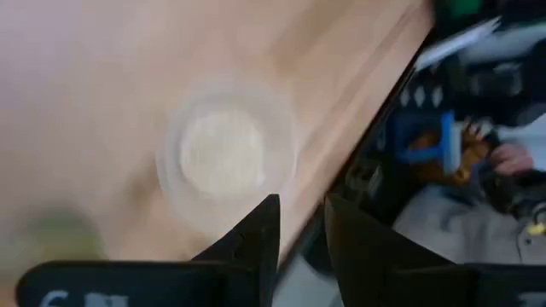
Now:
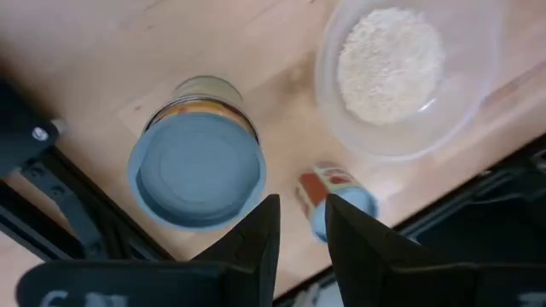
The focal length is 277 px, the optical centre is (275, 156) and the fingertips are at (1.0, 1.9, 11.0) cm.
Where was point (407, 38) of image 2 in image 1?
[230, 131]
